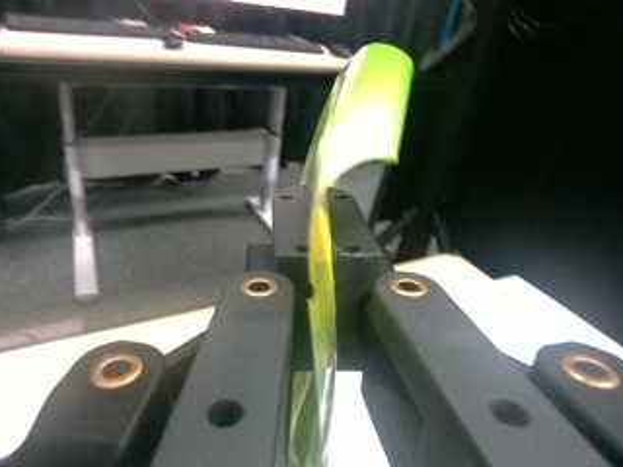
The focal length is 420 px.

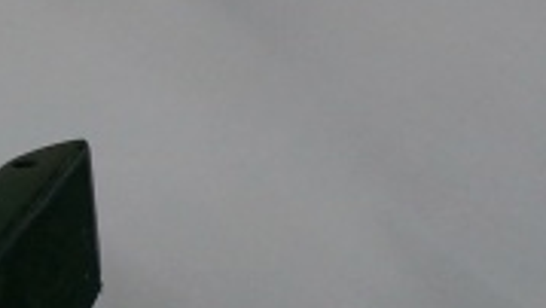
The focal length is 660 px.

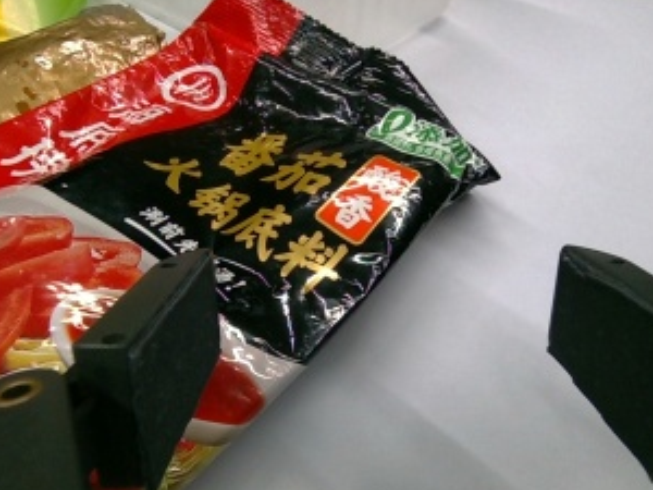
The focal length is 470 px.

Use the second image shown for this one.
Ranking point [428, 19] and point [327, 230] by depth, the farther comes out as point [428, 19].
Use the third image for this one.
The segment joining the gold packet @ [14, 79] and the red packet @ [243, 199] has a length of 4.5 in.
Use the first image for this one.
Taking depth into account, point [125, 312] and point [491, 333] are 44.3 in apart.
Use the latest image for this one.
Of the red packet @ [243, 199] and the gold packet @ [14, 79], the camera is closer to the red packet.
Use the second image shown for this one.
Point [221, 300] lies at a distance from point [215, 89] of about 2.8 in.
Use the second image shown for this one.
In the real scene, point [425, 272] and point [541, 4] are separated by 6.1 in, point to point.
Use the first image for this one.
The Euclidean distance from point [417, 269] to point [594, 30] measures 32.0 in.
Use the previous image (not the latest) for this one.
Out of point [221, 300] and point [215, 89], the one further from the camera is point [215, 89].
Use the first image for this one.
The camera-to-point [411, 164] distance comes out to 54.8 in.
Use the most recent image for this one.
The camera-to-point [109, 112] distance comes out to 7.1 in.
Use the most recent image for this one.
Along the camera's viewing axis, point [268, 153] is 6.6 in out.
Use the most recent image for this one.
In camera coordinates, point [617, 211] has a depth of 7.1 in.
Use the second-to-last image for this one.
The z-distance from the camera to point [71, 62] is 7.5 in.
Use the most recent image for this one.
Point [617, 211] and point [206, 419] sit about 6.6 in from each other.
